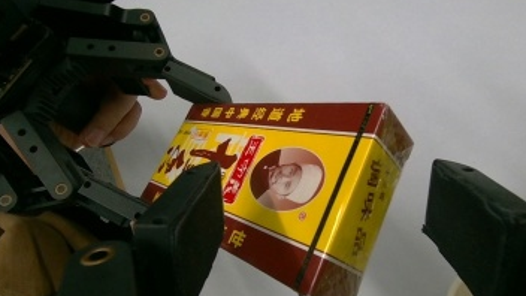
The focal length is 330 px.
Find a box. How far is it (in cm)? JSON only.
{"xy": [311, 157], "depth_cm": 10.9}
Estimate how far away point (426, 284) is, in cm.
21.4
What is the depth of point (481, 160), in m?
0.24
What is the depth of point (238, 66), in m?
0.35
